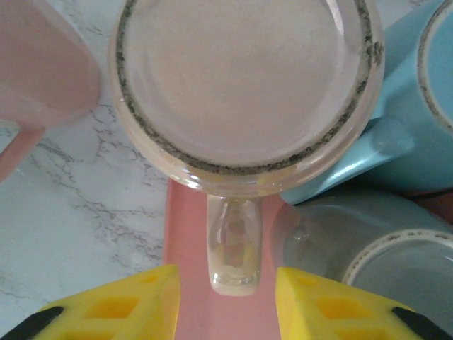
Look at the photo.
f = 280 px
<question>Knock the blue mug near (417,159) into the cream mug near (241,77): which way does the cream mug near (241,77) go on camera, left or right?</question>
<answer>Left.</answer>
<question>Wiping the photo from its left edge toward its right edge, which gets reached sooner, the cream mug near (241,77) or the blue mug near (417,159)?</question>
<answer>The cream mug.</answer>
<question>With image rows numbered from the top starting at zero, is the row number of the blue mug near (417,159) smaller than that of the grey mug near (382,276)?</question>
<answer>Yes.</answer>
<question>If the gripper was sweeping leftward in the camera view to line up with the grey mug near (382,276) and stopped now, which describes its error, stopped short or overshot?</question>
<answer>Overshot.</answer>
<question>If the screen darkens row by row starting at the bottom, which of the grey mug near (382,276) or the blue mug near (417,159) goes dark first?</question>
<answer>The grey mug.</answer>
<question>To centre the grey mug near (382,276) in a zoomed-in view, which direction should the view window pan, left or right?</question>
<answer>Right.</answer>
